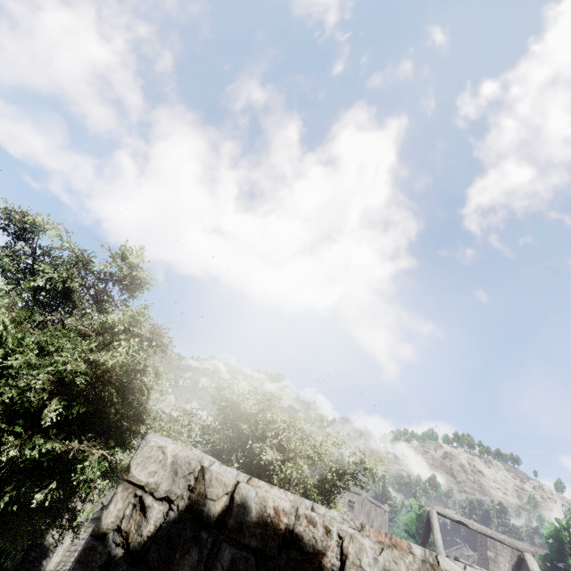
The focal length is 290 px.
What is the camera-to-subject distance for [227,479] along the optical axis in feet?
8.79

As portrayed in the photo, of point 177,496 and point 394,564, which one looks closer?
point 394,564

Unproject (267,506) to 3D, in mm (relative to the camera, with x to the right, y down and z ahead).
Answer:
(-159, 1920, 2482)

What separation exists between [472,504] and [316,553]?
88814mm

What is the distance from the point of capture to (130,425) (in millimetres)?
6402

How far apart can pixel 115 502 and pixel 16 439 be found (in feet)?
14.1

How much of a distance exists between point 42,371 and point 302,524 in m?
4.99

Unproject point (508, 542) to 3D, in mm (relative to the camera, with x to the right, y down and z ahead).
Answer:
(12929, 14838, 16516)

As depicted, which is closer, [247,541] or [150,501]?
[247,541]

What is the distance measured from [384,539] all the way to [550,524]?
30745mm

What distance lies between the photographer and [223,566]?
7.45 ft

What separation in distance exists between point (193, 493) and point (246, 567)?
2.44ft

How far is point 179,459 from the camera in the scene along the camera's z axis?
2.87 m

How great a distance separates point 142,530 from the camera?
8.30ft

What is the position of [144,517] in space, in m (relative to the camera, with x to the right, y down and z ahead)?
(-1.28, 2.10, 2.59)

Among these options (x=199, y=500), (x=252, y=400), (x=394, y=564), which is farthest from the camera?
(x=252, y=400)

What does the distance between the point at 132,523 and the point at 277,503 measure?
1.34 metres

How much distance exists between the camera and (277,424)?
10750mm

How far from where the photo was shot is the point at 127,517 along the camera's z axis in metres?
2.62

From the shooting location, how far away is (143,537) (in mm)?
2492

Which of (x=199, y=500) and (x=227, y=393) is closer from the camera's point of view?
(x=199, y=500)

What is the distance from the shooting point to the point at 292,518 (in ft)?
7.85

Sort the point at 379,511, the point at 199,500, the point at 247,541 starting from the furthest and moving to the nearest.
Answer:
the point at 379,511
the point at 199,500
the point at 247,541
